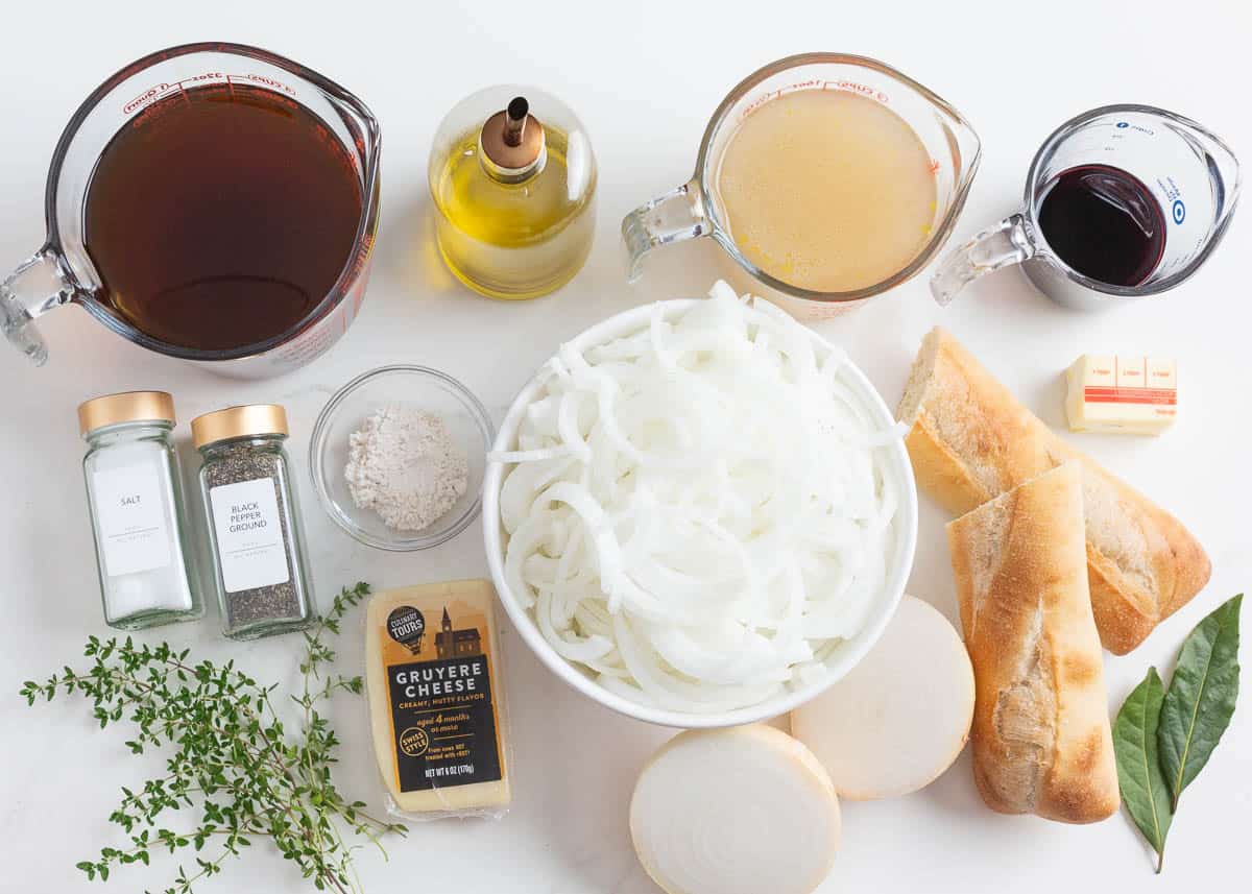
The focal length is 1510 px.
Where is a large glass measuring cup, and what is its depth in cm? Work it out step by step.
Pixel: (747, 100)
Edge pixels: (625, 241), (965, 120)
Size in the image = √((965 - 625)² + (241 - 120)²) = 361 px
True size ≈ 15.6 cm
Depth = focal length · true size / size in the image = 1510 · 15.6 / 361 = 65.3 cm
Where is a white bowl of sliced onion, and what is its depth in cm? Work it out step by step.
Pixel: (700, 512)
Edge pixels: (486, 475), (910, 554)
Size in the image = √((910 - 486)² + (554 - 475)²) = 431 px
True size ≈ 16.9 cm
Depth = focal length · true size / size in the image = 1510 · 16.9 / 431 = 59.2 cm
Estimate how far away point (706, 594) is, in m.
0.577
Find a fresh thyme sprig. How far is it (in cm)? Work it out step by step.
Pixel: (227, 756)
Edge pixels: (29, 681), (382, 846)
Size in the image = √((382 - 29)² + (846 - 681)²) = 390 px
True size ≈ 17.1 cm
Depth = focal length · true size / size in the image = 1510 · 17.1 / 390 = 66.2 cm
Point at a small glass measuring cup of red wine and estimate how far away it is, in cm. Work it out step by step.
Pixel: (1108, 211)
Edge pixels: (931, 288), (1233, 155)
Size in the image = √((1233 - 931)² + (288 - 155)²) = 330 px
True size ≈ 15.1 cm
Depth = focal length · true size / size in the image = 1510 · 15.1 / 330 = 69.1 cm
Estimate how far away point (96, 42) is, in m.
0.698
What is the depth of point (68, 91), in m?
0.697
